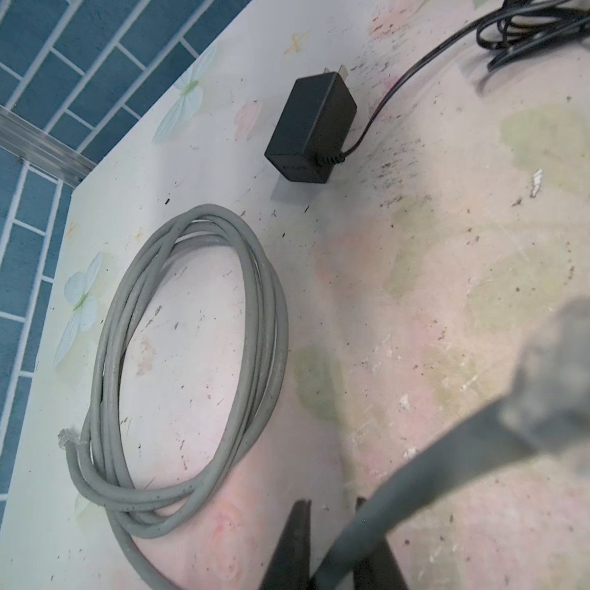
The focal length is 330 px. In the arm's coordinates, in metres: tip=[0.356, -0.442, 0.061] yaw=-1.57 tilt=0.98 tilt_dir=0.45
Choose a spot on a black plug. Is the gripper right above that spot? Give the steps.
Black plug: at (317, 117)
Where the gripper would land: (391, 497)
Offset right in the image ≈ -0.018 m
Offset up in the image ≈ 0.179 m
Image right, in the arm's axes = (cos(yaw), sin(yaw)) = (cos(-1.57), sin(-1.57)) = (0.001, -1.000)
Image up, in the arm's axes = (-sin(yaw), cos(yaw)) = (1.000, 0.001)
Move = offset right × image right + offset up × image up = -0.018 × (0.001, -1.000) + 0.179 × (1.000, 0.001) = (0.179, 0.018) m
Target = tip + move = (0.356, -0.442) + (0.179, 0.018) = (0.535, -0.424) m
Length of the move = √(0.179² + 0.018²) = 0.180 m
Lined up (within 0.02 m)? 0.180 ≥ 0.02, so no
